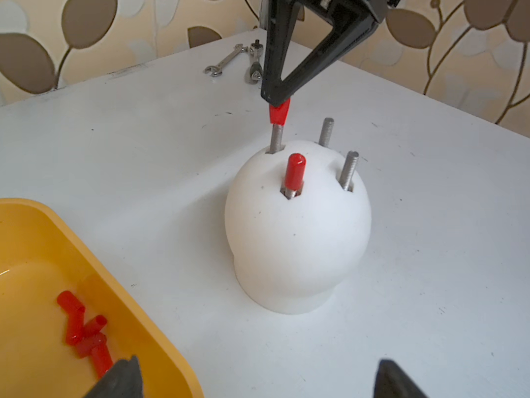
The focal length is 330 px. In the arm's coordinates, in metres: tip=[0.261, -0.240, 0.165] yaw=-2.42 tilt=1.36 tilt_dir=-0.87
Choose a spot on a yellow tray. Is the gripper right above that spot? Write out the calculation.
Yellow tray: pixel (0, 380)
Where the gripper would land: below the picture
Offset right in the picture ≈ -0.159 m
Offset up in the picture ≈ 0.055 m
Picture right, in the arm's axes = (cos(yaw), sin(yaw)) = (cos(-2.42), sin(-2.42)) = (-0.751, -0.661)
Picture up, in the arm's axes = (-sin(yaw), cos(yaw)) = (0.661, -0.751)
Move = offset right * picture right + offset up * picture up = -0.159 * (-0.751, -0.661) + 0.055 * (0.661, -0.751) = (0.156, 0.064) m
Goal = tip + move = (0.261, -0.240) + (0.156, 0.064) = (0.417, -0.176) m
Distance to move = sqrt(0.156^2 + 0.064^2) = 0.169 m
Lined up (within 0.02 m)? 0.169 >= 0.02, so no
